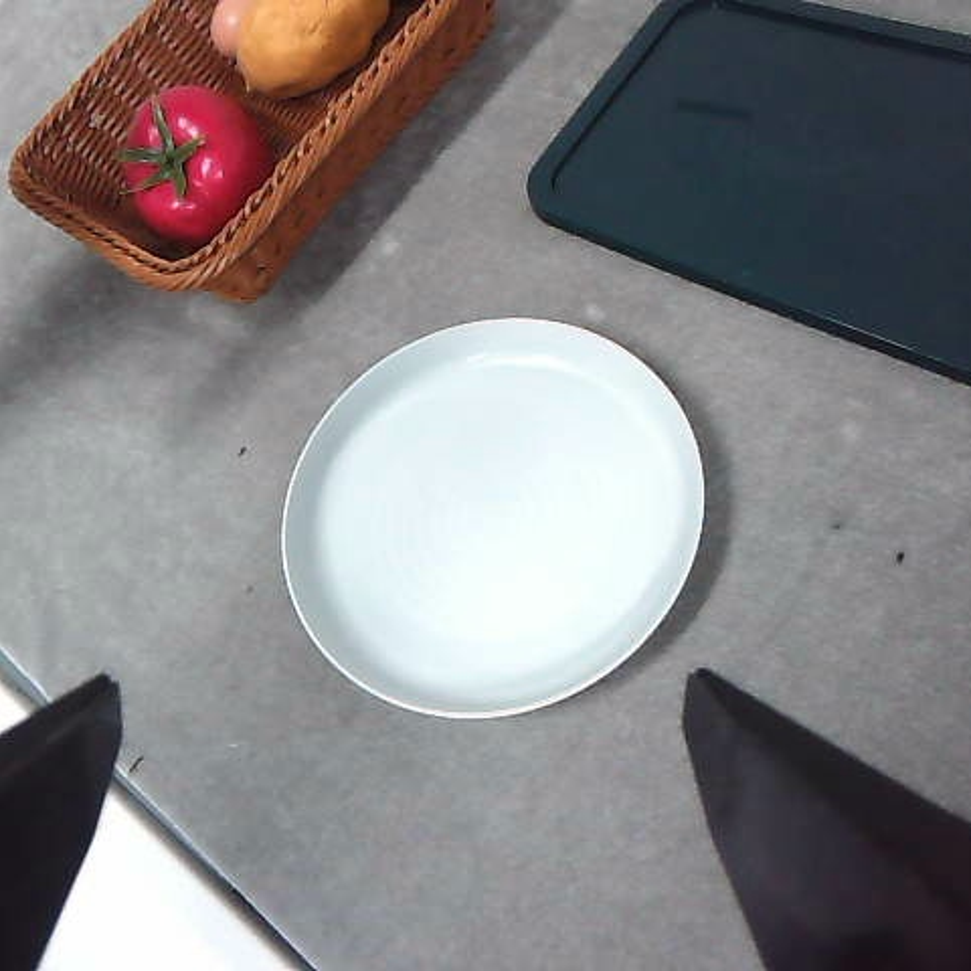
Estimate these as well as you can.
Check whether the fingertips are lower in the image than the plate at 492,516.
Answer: Yes
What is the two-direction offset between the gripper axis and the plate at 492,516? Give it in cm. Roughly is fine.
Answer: Right 4 cm, down 9 cm
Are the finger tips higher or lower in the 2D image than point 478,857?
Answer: Higher
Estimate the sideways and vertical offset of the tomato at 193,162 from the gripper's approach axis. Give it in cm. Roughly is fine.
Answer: Left 11 cm, up 5 cm
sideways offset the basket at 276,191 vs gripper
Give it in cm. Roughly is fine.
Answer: Left 6 cm
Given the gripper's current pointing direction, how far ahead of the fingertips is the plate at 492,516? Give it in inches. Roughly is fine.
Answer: 10 in
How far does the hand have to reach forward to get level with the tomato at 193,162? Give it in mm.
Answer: 413 mm
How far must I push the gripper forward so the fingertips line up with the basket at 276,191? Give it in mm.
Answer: 367 mm
